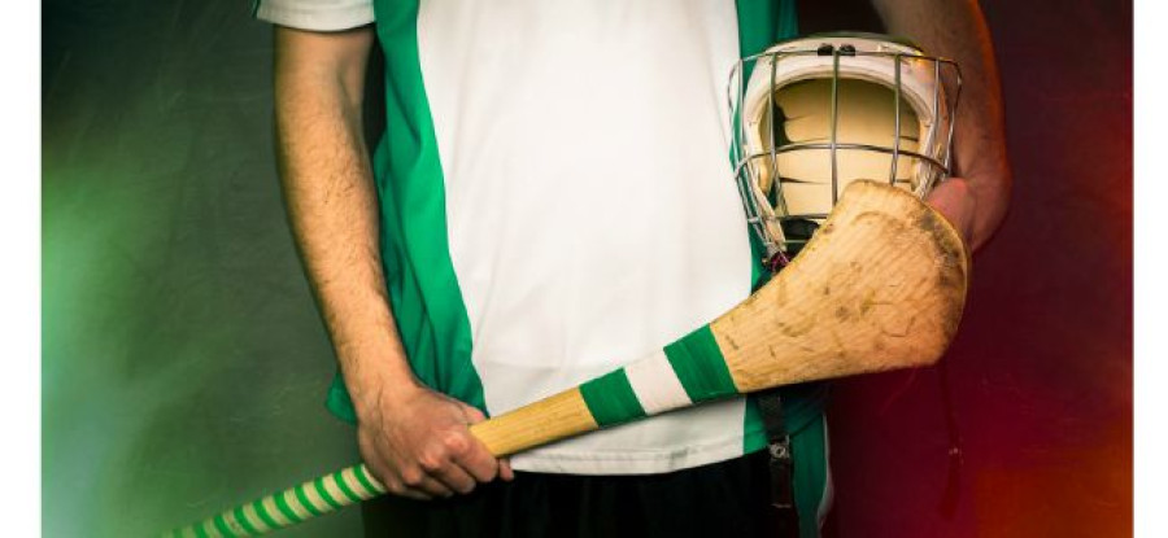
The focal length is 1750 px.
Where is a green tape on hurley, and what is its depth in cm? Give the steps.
Pixel: (701, 366)
Opposite edges: (683, 337), (719, 397)
Size in pixels = √((719 − 683)² + (397 − 337)²) = 70 px
Actual size ≈ 5.7 cm
Depth = focal length × actual size ÷ size in pixels = 1750 × 5.7 ÷ 70 = 142.5 cm
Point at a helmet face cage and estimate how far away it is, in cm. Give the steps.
Pixel: (835, 127)
Opposite edges: (736, 174), (957, 68)
Size in pixels = √((957 − 736)² + (174 − 68)²) = 245 px
Actual size ≈ 20.0 cm
Depth = focal length × actual size ÷ size in pixels = 1750 × 20.0 ÷ 245 = 142.9 cm
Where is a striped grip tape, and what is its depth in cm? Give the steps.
Pixel: (661, 381)
Opposite edges: (588, 406), (724, 359)
Size in pixels = √((724 − 588)² + (406 − 359)²) = 144 px
Actual size ≈ 11.7 cm
Depth = focal length × actual size ÷ size in pixels = 1750 × 11.7 ÷ 144 = 142.2 cm
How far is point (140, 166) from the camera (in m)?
1.745
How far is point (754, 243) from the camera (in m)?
1.506
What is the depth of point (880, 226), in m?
1.351
